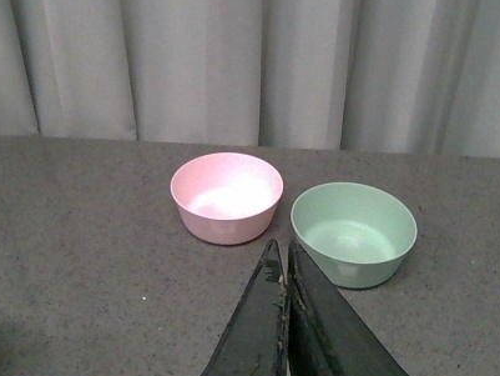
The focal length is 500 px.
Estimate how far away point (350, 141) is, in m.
0.703
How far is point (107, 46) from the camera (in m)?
0.618
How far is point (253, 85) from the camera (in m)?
0.647
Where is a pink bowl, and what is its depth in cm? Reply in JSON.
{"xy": [226, 194], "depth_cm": 57.7}
